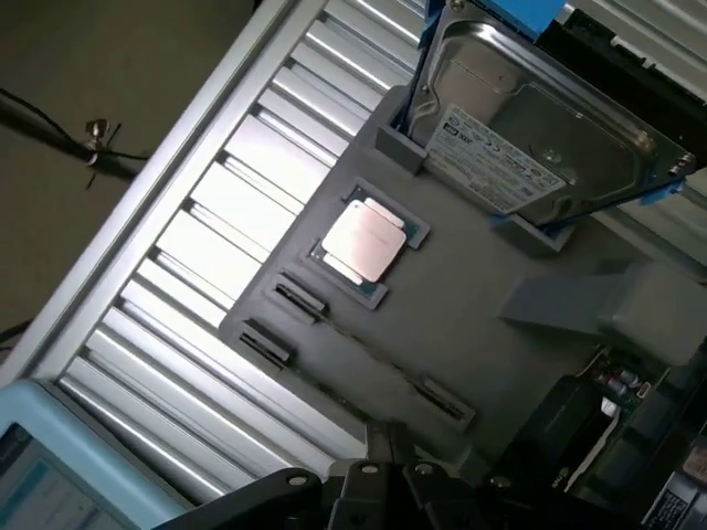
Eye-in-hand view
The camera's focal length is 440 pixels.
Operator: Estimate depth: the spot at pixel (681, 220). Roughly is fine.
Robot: 12 inches
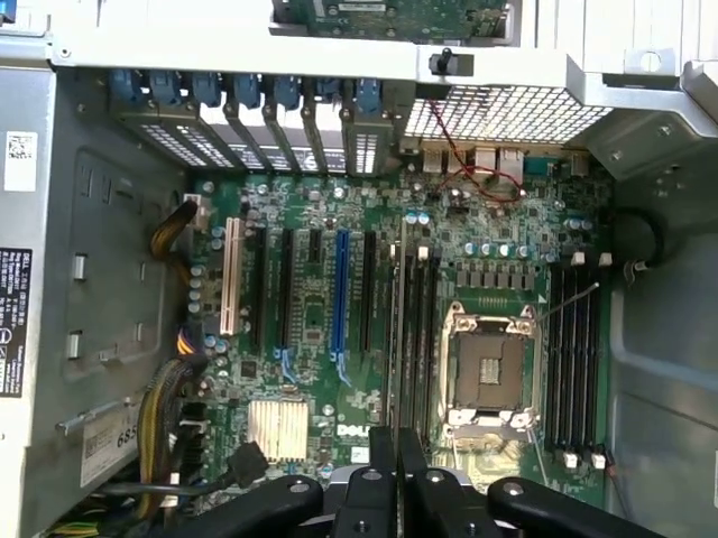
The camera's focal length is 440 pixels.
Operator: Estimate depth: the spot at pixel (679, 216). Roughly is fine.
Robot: 11 inches
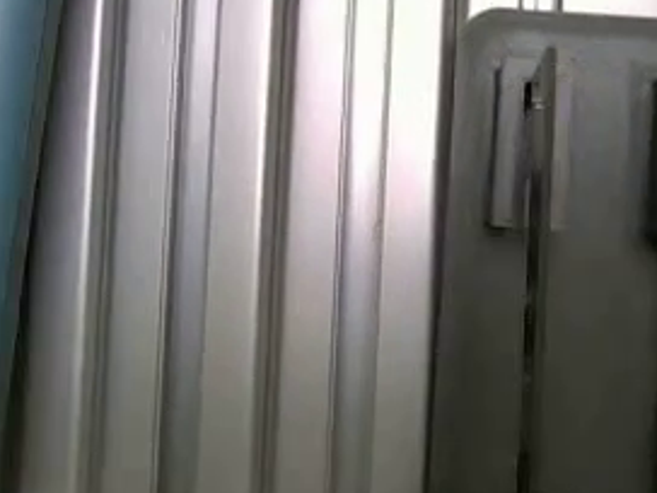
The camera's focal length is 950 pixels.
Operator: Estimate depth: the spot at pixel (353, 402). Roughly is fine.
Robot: 9 inches
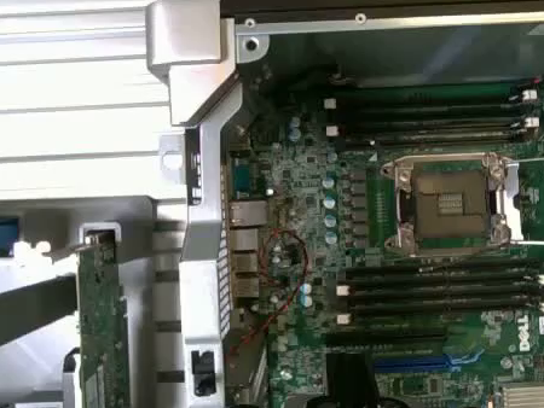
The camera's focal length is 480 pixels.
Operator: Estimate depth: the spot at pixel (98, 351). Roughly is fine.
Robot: 13 inches
